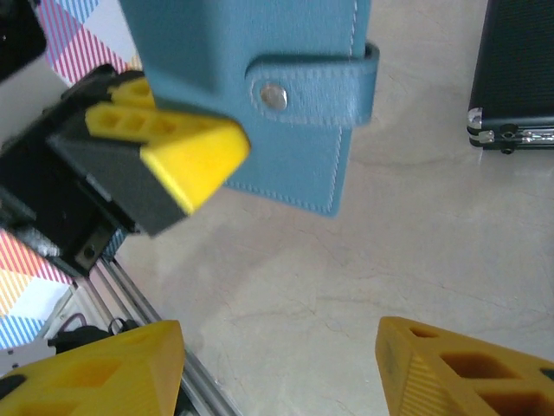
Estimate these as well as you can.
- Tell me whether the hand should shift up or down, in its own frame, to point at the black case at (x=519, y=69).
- It's up.
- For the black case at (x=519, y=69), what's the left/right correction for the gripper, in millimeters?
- 244 millimeters right, approximately.
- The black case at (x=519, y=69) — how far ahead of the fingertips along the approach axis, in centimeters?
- 29.8 centimeters along the approach axis.
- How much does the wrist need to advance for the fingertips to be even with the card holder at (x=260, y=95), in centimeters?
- Close to 5.4 centimeters.
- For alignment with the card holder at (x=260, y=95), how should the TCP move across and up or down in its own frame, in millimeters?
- Move 6 millimeters left and 56 millimeters up.
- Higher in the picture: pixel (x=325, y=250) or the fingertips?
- Pixel (x=325, y=250) is higher in the picture.
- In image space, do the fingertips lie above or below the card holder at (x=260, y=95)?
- The fingertips appear below the card holder at (x=260, y=95) in the shot.
